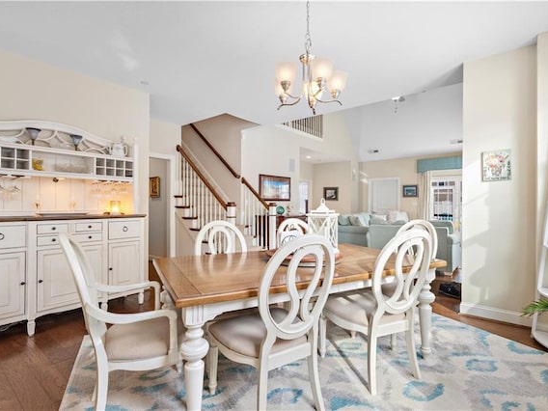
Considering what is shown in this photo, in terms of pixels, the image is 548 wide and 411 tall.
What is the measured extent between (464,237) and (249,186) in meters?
3.53

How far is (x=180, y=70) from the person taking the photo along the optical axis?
10.3ft

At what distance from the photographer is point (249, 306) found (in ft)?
4.85

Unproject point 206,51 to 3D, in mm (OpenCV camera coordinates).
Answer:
(-630, -1449, 2737)

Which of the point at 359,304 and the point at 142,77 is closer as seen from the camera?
the point at 359,304

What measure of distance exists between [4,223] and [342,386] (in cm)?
284

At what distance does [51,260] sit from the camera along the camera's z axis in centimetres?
265

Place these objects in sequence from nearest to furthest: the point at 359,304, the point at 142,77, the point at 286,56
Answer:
1. the point at 359,304
2. the point at 286,56
3. the point at 142,77

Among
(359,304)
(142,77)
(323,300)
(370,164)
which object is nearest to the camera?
(323,300)

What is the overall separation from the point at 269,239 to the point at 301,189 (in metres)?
5.03

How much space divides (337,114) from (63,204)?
23.3 ft

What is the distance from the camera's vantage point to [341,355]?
6.93 feet

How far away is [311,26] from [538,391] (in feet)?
9.55

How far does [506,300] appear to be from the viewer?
2771mm

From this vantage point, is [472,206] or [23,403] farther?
[472,206]

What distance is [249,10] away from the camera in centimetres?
214

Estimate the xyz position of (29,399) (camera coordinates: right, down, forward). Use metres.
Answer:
(-1.41, 1.12, 1.68)

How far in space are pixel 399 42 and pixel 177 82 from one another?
2.42m

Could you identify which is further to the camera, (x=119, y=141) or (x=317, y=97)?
(x=119, y=141)

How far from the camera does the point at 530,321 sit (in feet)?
8.65

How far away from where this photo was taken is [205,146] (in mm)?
6341

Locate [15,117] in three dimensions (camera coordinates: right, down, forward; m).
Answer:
(-2.48, -0.85, 2.80)

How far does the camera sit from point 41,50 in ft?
8.97
